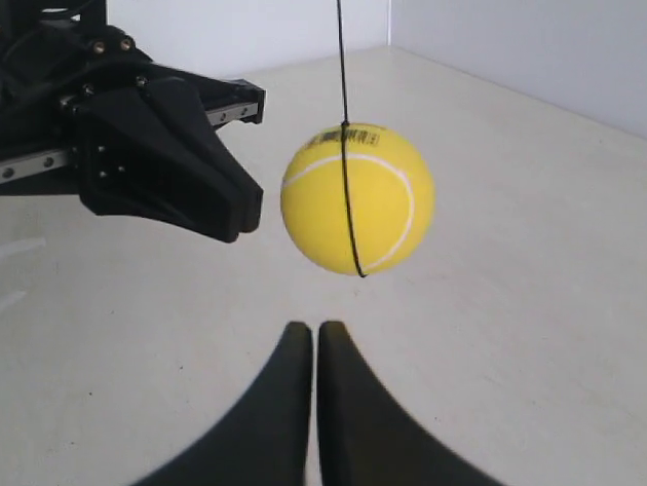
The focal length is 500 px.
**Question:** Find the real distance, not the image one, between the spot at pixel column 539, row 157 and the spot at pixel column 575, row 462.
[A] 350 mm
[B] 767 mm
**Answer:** [A]

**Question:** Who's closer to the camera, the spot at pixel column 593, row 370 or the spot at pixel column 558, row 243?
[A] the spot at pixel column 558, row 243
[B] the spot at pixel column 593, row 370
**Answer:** [B]

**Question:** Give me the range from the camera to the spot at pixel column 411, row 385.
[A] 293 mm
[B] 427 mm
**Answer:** [A]

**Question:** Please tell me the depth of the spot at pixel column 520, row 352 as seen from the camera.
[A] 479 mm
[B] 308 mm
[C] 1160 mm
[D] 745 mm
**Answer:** [B]

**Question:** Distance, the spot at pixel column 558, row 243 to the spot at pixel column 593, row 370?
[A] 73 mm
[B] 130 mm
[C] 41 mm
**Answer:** [B]

